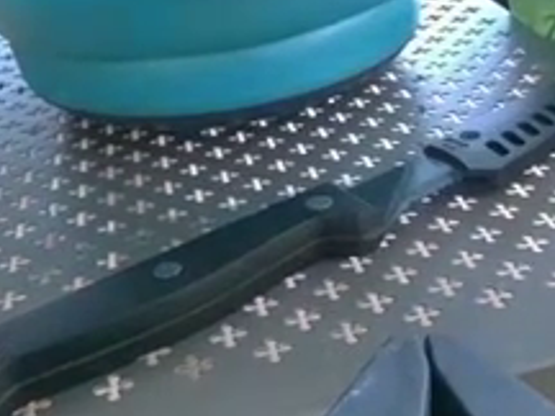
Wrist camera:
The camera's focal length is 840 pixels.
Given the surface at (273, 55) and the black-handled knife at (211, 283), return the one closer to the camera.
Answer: The black-handled knife at (211, 283).
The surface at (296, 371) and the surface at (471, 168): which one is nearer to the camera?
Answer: The surface at (296, 371).
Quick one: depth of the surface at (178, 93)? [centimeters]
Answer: About 24.7 cm.
